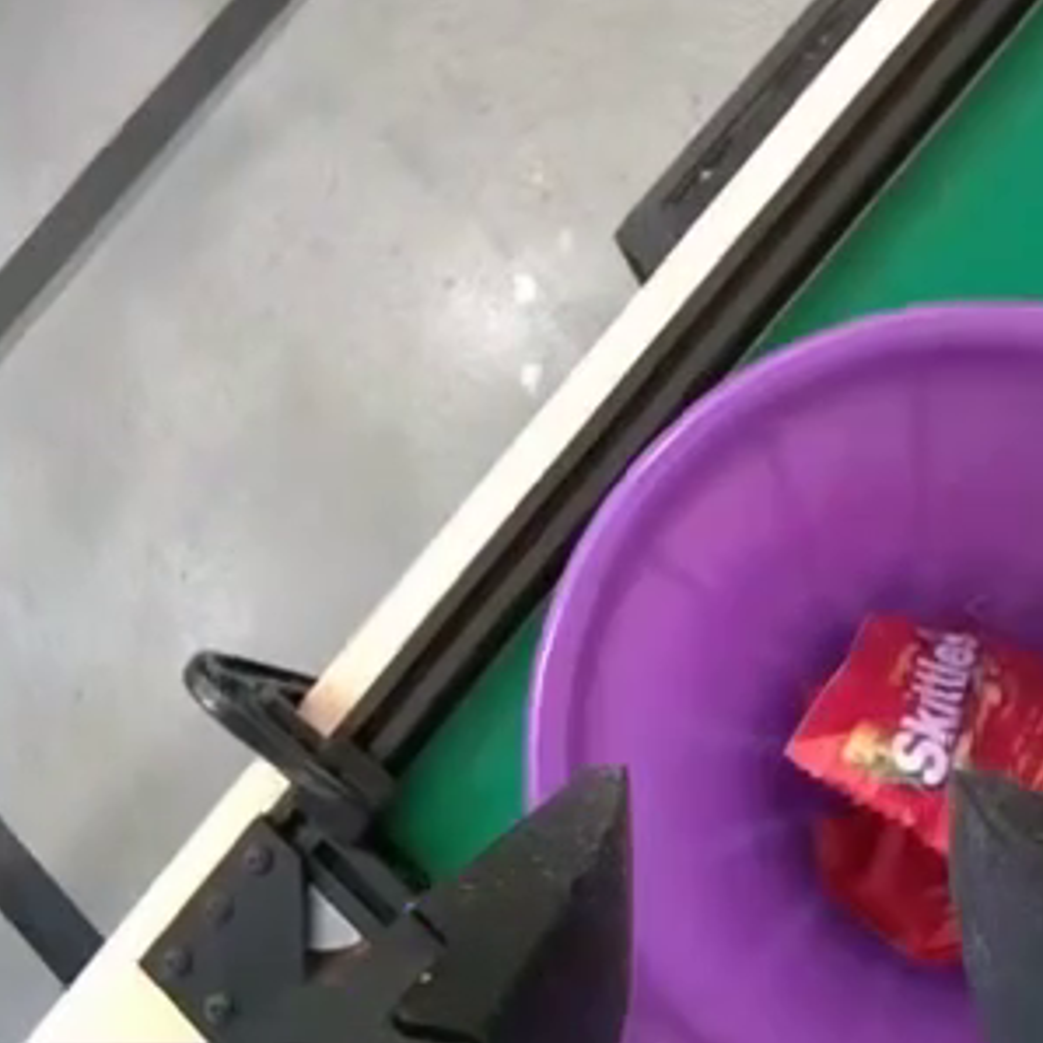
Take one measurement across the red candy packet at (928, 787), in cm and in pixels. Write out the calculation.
Physical size ≈ 8.1 cm
Edge pixels: (850, 909), (1016, 653)
Size in the image = √((1016 − 850)² + (909 − 653)²) = 305 px
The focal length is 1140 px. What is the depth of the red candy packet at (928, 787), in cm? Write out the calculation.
Depth = focal length × physical size / size in the image = 1140 × 8.1 / 305 = 30.3 cm
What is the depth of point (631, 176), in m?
1.294
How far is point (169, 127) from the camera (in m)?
1.445
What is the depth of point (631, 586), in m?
0.230
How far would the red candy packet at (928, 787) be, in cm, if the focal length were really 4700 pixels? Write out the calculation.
Depth = focal length × physical size / size in the image = 4700 × 8.1 / 305 = 124.8 cm
